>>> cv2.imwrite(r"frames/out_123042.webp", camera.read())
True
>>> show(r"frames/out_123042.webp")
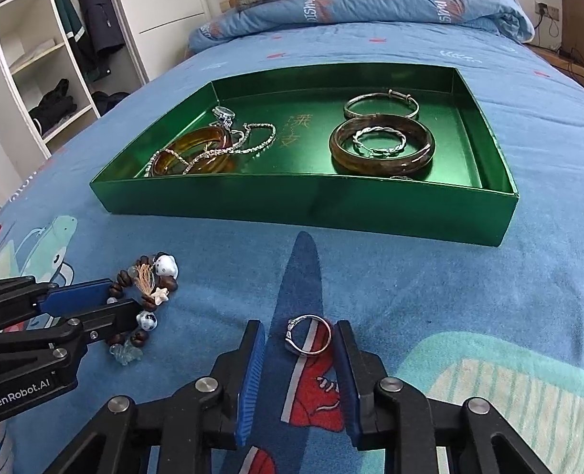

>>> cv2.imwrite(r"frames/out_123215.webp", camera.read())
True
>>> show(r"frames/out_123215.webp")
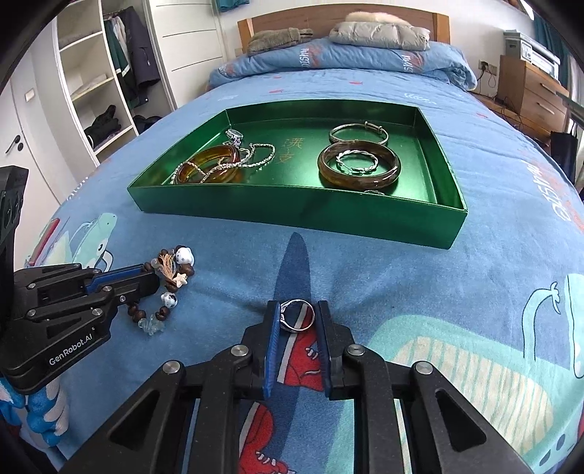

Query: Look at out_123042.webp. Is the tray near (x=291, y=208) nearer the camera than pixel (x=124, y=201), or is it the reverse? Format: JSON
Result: {"value": "tray near (x=291, y=208)"}
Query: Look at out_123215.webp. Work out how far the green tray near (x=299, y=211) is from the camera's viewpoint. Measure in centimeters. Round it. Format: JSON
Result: {"value_cm": 14}
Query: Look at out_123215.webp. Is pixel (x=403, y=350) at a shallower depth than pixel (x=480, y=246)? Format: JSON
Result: {"value": true}
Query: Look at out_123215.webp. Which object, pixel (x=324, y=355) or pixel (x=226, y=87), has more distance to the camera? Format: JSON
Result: {"value": "pixel (x=226, y=87)"}
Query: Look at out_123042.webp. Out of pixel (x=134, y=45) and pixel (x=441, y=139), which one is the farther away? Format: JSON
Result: {"value": "pixel (x=134, y=45)"}
